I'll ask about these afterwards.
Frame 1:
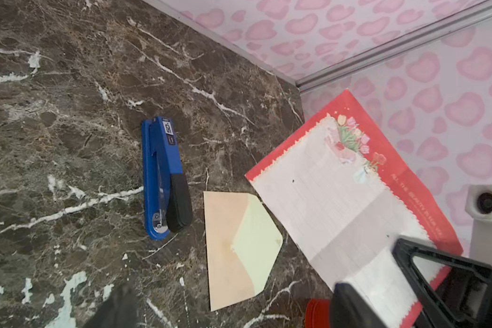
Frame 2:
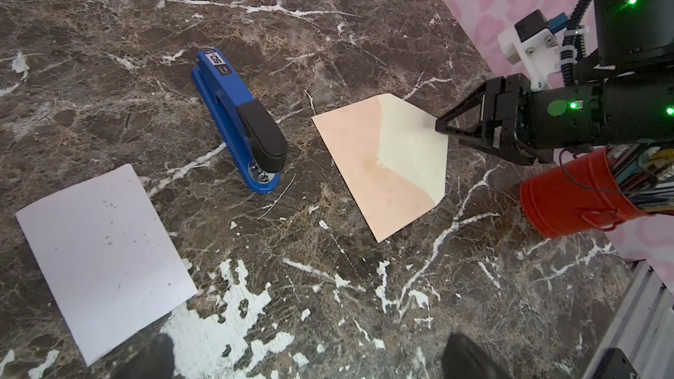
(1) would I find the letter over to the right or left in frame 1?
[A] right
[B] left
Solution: [A]
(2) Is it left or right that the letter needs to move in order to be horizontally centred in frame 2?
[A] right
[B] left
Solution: [A]
